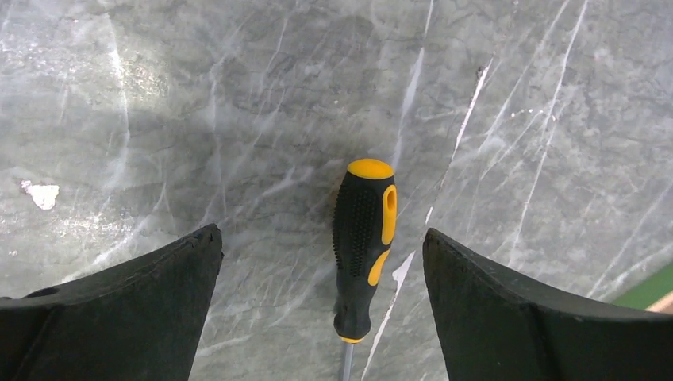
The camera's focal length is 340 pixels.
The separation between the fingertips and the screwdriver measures 0.022 m.
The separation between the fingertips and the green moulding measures 0.337 m.
